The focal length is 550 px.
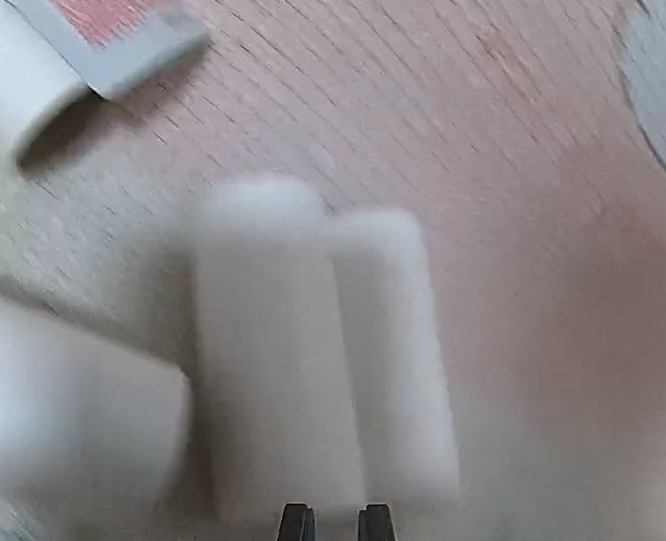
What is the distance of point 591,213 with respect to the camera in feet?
0.824

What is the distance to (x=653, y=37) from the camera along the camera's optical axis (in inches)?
8.10

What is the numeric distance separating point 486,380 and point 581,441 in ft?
0.302

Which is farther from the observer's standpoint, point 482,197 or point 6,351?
point 482,197

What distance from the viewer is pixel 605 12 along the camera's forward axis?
0.660 feet

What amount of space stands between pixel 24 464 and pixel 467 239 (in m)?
0.197

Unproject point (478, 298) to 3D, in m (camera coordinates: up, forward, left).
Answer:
(-0.012, 0.246, -0.067)

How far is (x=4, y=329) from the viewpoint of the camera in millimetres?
100

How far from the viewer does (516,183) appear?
24.0 cm

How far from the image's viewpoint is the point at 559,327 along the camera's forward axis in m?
0.267

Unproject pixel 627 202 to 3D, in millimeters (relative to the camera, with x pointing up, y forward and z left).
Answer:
(40, 249, -148)

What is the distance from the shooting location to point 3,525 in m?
0.118

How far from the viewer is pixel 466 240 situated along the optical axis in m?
0.239

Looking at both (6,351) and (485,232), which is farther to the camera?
(485,232)

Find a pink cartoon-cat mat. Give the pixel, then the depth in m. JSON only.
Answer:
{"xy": [536, 83], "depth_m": 0.219}

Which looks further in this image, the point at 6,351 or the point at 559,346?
the point at 559,346

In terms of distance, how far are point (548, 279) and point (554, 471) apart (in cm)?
10.5

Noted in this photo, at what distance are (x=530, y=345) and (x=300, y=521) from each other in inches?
7.43

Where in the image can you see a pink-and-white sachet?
[92,3]
